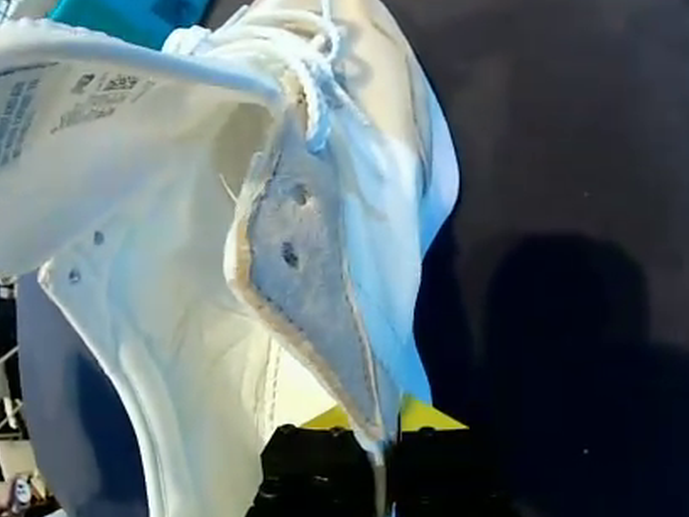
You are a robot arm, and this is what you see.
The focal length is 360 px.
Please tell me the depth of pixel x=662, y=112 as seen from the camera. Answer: 108 mm.
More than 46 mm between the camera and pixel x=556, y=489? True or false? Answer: True.
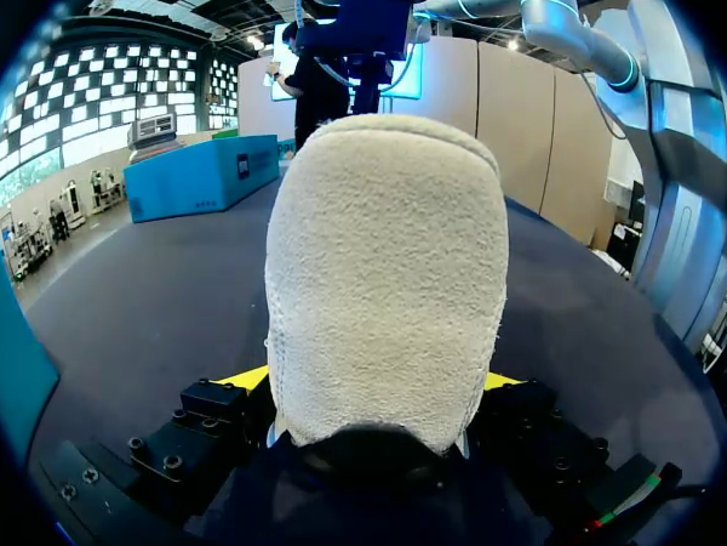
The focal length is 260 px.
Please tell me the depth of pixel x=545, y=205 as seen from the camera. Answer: 2033 mm.
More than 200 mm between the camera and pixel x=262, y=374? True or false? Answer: False.
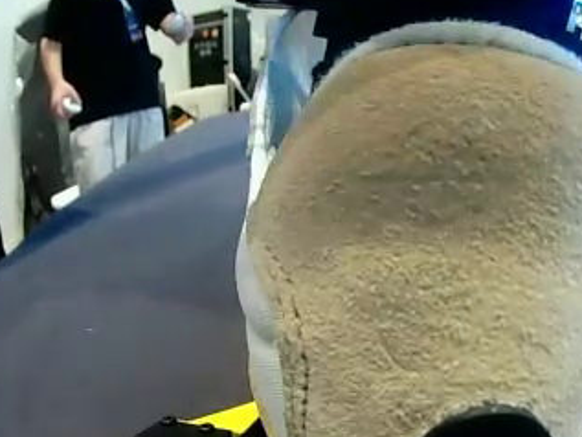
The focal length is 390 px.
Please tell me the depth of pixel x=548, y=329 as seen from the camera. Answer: 48 mm.
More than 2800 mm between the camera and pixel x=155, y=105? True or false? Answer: False.
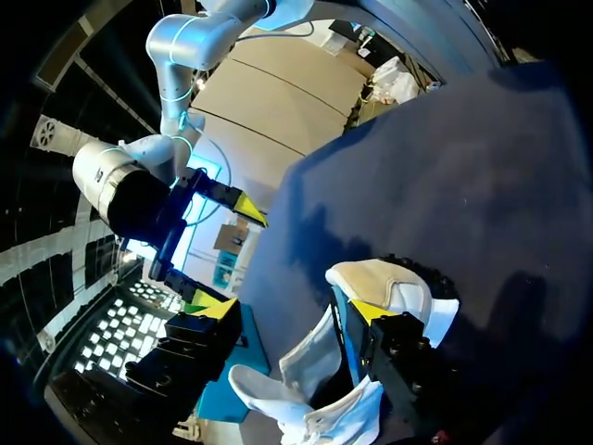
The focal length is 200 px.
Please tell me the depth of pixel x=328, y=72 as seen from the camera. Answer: 2044 mm.
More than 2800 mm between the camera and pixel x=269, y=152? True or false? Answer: False.
